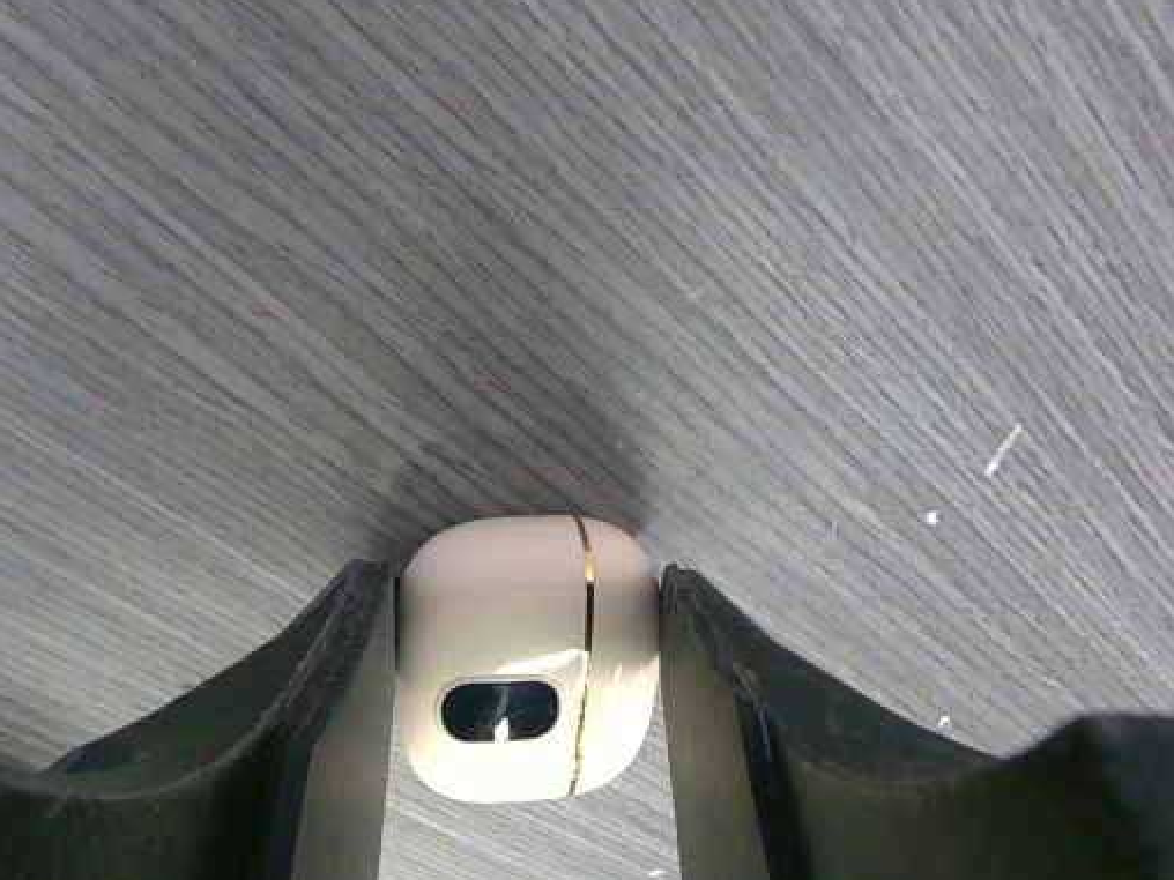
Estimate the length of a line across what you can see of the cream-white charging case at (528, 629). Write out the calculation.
Physical span ≈ 4.9 cm
Endpoints: (528, 518), (528, 800)
Span in the image = 800 − 518 = 282 px
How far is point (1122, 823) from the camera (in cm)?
3.6
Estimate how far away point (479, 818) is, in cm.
18.8
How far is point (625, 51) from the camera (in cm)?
12.5
